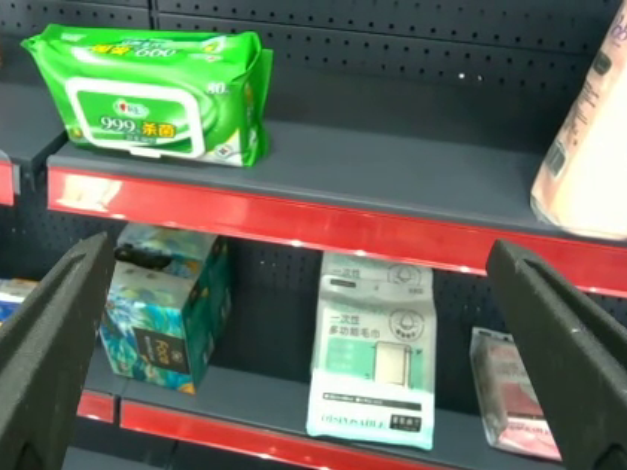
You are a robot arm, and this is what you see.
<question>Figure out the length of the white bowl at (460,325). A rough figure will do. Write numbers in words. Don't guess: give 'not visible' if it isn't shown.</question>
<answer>not visible</answer>
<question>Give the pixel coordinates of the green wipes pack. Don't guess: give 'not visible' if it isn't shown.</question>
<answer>(149,88)</answer>
